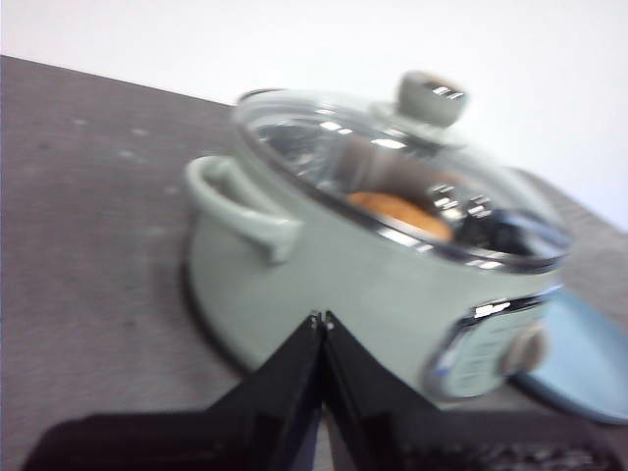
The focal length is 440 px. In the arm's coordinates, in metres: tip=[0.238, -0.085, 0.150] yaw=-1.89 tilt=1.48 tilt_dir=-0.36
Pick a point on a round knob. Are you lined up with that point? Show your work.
Round knob: pixel (430, 100)
Where the gripper would land if lowered vertically: below the image
Offset right in the image ~ 0.050 m
Offset up in the image ~ 0.171 m
Image right, in the arm's axes = (cos(yaw), sin(yaw)) = (cos(-1.89), sin(-1.89)) = (-0.314, -0.949)
Image up, in the arm's axes = (-sin(yaw), cos(yaw)) = (0.949, -0.314)
Move = offset right * image right + offset up * image up = 0.050 * (-0.314, -0.949) + 0.171 * (0.949, -0.314) = (0.147, -0.101) m
New position = tip + move = (0.238, -0.085) + (0.147, -0.101) = (0.385, -0.186) m
Distance to move = sqrt(0.147**2 + (-0.101)**2) = 0.178 m
Lined up (within 0.02 m)? 0.178 >= 0.02, so no
